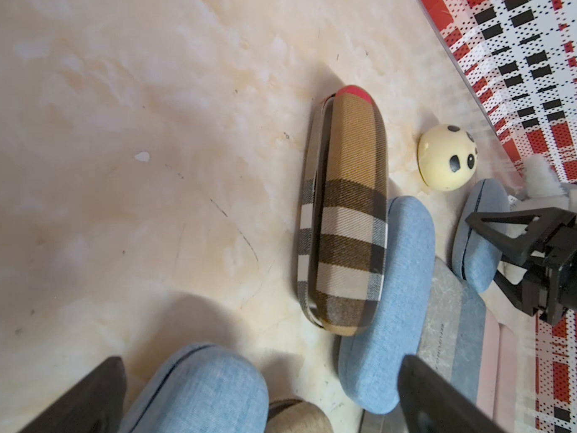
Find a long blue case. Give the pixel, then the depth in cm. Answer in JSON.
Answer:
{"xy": [202, 398], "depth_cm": 11.4}

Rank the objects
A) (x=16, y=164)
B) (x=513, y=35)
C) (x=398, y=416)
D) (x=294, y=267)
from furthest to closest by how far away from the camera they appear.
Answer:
(x=513, y=35) → (x=398, y=416) → (x=294, y=267) → (x=16, y=164)

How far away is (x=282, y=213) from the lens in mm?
193

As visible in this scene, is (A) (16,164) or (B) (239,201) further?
(B) (239,201)

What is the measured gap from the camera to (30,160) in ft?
0.339

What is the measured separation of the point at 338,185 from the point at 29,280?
159 mm

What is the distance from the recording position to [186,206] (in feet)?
0.482

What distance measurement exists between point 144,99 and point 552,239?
38.8cm

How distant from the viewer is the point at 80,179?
115mm

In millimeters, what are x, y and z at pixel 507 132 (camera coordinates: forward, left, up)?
(606, -430, 157)

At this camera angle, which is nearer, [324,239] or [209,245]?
[209,245]

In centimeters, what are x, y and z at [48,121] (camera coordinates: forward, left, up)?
(10.8, 10.1, 3.7)

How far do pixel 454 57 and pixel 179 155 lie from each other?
0.507 m

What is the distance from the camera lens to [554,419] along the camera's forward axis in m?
0.624

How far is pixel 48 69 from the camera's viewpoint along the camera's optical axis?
0.108 m

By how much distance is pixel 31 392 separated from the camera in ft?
0.331

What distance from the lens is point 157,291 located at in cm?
13.5

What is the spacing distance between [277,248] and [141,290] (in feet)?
0.284

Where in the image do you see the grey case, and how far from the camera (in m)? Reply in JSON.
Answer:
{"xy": [449, 311], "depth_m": 0.277}
